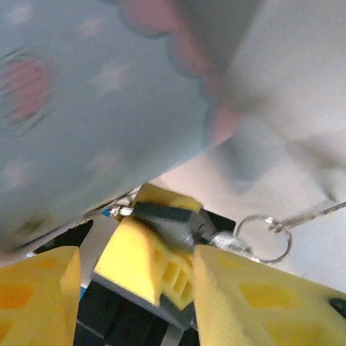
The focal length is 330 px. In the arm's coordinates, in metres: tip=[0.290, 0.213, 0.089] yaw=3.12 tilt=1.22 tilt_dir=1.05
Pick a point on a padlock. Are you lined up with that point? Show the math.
Padlock: at (161, 213)
Spot straight below the gripper: (342, 99)
Offset right in the image ≈ -0.002 m
Offset up in the image ≈ -0.046 m
Image right, in the arm's axes = (cos(yaw), sin(yaw)) = (cos(3.12), sin(3.12)) = (-1.000, 0.022)
Image up, in the arm's axes = (-sin(yaw), cos(yaw)) = (-0.022, -1.000)
Move = offset right × image right + offset up × image up = -0.002 × (-1.000, 0.022) + (-0.046) × (-0.022, -1.000) = (0.003, 0.046) m
New position = tip + move = (0.290, 0.213) + (0.003, 0.046) = (0.293, 0.259) m
Distance to move = √(0.003² + 0.046²) = 0.046 m
Lined up (within 0.02 m)? 0.046 ≥ 0.02, so no
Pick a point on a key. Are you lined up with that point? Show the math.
Key: at (336, 205)
Spot straight below the gripper: (342, 99)
Offset right in the image ≈ 0.044 m
Offset up in the image ≈ -0.052 m
Image right, in the arm's axes = (cos(yaw), sin(yaw)) = (cos(3.12), sin(3.12)) = (-1.000, 0.022)
Image up, in the arm's axes = (-sin(yaw), cos(yaw)) = (-0.022, -1.000)
Move = offset right × image right + offset up × image up = 0.044 × (-1.000, 0.022) + (-0.052) × (-0.022, -1.000) = (-0.043, 0.053) m
New position = tip + move = (0.290, 0.213) + (-0.043, 0.053) = (0.247, 0.266) m
Distance to move = √((-0.043)² + 0.053²) = 0.068 m
Lined up (within 0.02 m)? 0.068 ≥ 0.02, so no
